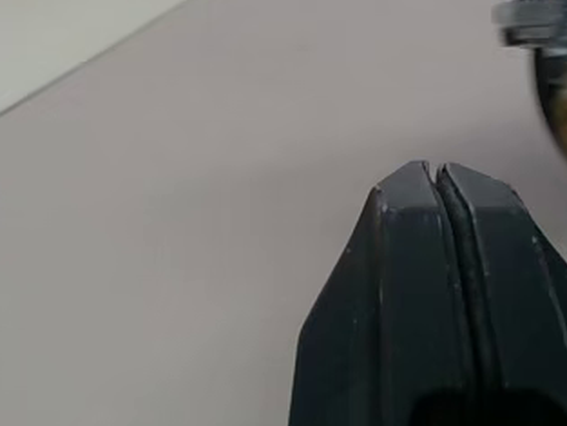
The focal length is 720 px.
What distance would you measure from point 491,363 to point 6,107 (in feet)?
0.96

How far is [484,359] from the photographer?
6.2 centimetres

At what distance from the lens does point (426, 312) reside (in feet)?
0.21

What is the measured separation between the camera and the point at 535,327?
0.209 feet

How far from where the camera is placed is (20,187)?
0.938ft

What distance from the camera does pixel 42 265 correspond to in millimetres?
261

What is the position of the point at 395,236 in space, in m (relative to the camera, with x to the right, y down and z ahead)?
(0.011, 0.002, 0.072)

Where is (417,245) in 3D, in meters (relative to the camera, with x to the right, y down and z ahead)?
(0.013, 0.003, 0.072)

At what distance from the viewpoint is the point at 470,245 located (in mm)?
73

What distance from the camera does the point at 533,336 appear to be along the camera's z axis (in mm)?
63

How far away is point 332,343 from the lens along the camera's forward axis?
68 mm

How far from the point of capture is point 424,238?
72 mm

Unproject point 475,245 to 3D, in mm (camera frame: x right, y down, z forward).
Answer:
(20, 3, 72)
